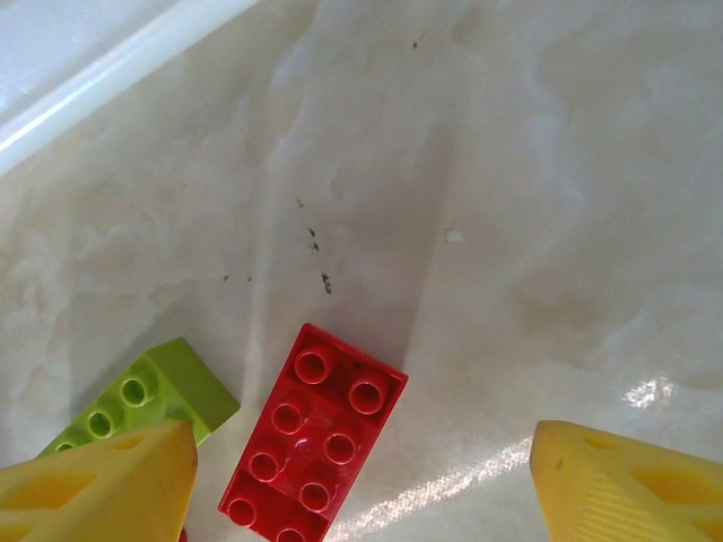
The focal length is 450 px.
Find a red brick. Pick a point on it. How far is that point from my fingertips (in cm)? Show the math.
Where the fingertips would meet: at (364, 443), depth ≈ 9.3 cm
Red brick: at (311, 434), depth ≈ 12.0 cm
Ahead = object depth - fingertip depth = 12.0 - 9.3 = 2.7 cm
Right of the fingertips ≈ -1.4 cm
Down from the fingertips ≈ 0.8 cm
Total distance = √(ahead² + right² + down²) = √(2.7² + (-1.4)² + 0.8²) = 3.1 cm
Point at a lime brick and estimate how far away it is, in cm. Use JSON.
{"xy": [148, 390], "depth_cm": 12.6}
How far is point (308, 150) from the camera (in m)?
0.13
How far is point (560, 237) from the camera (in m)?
0.12
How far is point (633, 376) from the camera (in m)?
0.12
